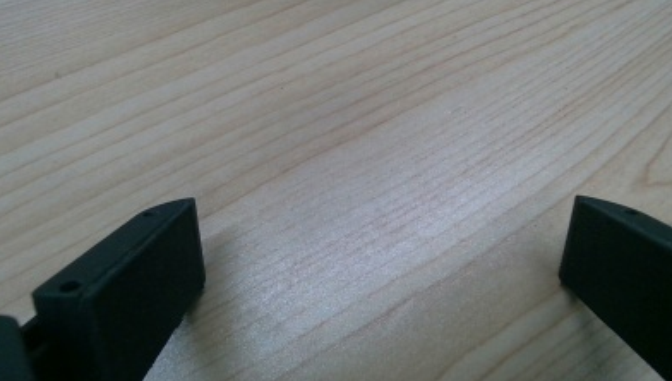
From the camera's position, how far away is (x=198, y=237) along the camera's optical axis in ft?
0.292

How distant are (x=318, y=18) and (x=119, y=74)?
3.35 inches

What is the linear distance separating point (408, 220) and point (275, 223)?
44mm

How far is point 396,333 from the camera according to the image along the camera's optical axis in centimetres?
10.9

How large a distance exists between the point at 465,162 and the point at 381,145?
3.1cm

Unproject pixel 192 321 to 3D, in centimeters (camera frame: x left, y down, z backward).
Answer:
(3.7, 3.4, -9.7)

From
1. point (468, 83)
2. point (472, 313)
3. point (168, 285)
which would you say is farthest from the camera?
point (468, 83)

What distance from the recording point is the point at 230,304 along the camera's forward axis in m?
0.111

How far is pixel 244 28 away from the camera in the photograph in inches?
6.31

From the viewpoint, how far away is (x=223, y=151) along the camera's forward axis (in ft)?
0.438

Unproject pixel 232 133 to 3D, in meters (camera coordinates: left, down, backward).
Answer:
(0.038, -0.021, -0.137)

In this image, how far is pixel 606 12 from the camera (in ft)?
0.540

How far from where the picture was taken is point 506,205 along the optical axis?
12.6 centimetres

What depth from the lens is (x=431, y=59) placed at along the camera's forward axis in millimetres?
152

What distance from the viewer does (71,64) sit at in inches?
5.97

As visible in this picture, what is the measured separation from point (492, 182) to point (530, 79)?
0.052 m

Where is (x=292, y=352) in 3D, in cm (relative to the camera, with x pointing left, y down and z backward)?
(1.2, 4.6, -10.7)

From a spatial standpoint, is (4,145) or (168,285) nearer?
(168,285)

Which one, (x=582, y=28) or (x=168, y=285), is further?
(x=582, y=28)

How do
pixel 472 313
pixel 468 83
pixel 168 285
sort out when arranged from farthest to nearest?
pixel 468 83 > pixel 472 313 > pixel 168 285

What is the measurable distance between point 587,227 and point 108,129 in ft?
0.509

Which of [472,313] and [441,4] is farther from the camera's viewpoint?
[441,4]

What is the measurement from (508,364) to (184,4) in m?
0.187
